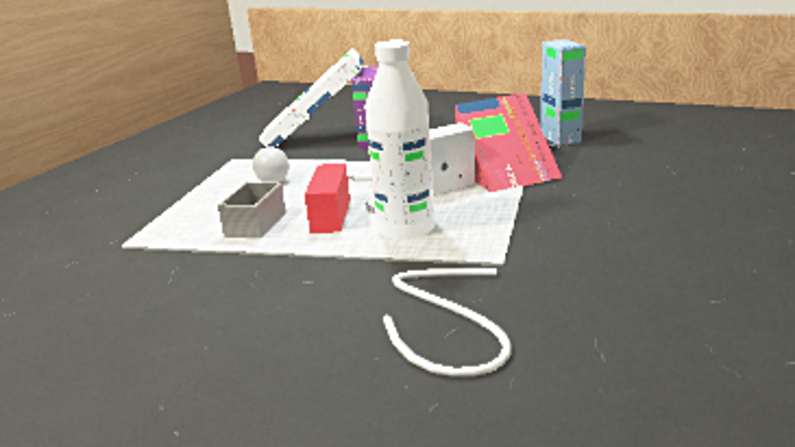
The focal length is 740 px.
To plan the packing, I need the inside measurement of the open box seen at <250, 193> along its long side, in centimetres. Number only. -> 6.0
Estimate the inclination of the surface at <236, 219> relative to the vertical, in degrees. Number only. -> 0
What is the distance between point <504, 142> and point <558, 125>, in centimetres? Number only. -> 13.0
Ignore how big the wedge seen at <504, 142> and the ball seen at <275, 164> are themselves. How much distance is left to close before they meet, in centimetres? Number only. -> 19.9
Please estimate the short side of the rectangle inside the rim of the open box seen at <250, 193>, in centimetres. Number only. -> 3.6
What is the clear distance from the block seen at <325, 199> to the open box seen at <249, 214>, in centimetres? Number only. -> 3.4
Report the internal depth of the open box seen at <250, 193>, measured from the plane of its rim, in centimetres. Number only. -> 3.2
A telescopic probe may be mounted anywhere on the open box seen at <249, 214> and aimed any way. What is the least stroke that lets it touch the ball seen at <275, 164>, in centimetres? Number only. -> 6.5
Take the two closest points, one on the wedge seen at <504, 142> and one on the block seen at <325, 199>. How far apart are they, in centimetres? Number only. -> 14.3
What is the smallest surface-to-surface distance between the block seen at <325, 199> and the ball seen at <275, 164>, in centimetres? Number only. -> 7.1
